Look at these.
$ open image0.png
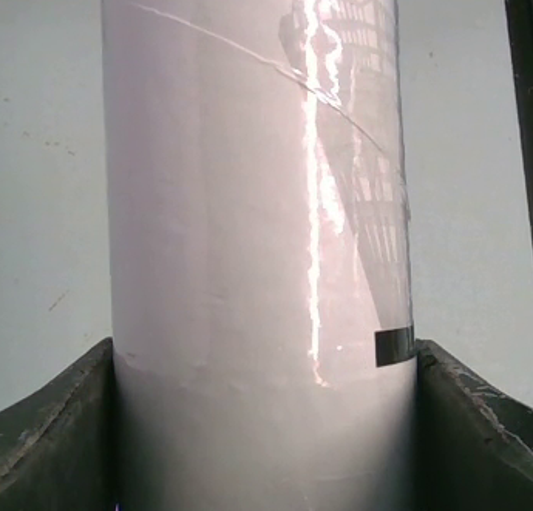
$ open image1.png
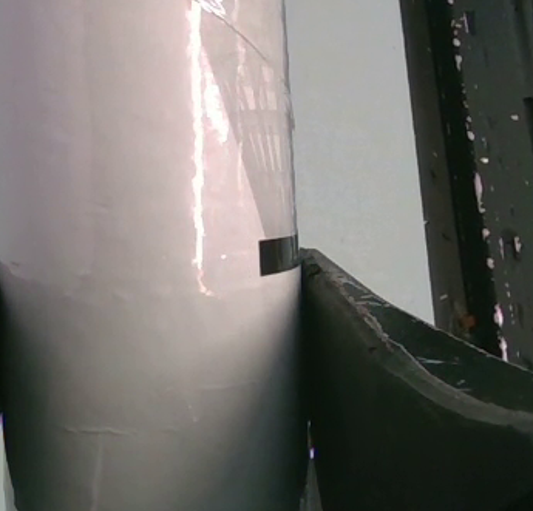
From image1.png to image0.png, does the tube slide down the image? yes
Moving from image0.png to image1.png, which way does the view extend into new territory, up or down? down
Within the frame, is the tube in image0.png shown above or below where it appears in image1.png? below
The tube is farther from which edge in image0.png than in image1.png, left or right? left
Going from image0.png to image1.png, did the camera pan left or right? right
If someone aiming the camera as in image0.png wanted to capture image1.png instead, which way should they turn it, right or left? right
